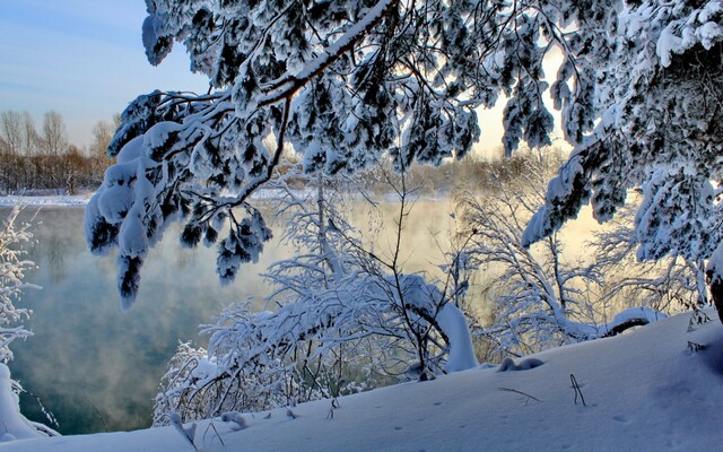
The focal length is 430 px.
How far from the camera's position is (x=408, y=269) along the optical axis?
15.1 metres

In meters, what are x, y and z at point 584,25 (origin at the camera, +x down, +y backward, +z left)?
(-1.64, -3.53, -1.82)

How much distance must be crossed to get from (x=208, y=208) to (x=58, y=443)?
1759 mm

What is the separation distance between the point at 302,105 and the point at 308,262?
20.0ft

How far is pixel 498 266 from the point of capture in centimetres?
1534

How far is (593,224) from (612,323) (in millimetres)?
11419

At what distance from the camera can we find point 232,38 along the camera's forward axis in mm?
2693

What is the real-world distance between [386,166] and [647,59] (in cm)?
1001

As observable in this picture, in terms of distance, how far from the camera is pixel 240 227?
3355 millimetres

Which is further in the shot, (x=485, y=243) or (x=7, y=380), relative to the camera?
(x=485, y=243)

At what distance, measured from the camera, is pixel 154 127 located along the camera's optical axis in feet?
7.41

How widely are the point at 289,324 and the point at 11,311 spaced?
9.42 m

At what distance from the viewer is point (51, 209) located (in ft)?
127

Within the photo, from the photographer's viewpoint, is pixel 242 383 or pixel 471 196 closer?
pixel 242 383

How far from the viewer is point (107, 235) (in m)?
2.00

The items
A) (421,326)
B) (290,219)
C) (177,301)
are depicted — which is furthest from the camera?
(177,301)

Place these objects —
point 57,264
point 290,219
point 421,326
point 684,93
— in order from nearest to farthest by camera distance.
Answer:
point 684,93 → point 421,326 → point 290,219 → point 57,264

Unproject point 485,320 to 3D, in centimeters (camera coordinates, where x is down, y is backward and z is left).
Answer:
(307, -1407, -403)

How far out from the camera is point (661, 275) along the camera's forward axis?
478 inches

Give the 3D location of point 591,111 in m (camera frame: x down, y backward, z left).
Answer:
(-0.95, -3.60, -1.91)

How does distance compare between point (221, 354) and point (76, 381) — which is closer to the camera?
point (221, 354)

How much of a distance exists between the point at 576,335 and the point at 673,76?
732 cm

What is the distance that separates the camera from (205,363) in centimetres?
719
